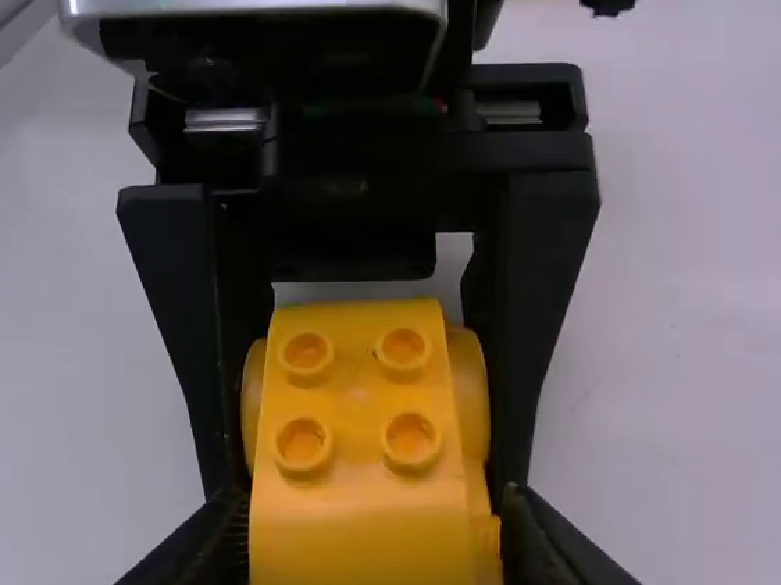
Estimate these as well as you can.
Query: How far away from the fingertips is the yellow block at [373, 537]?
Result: 0.015 m
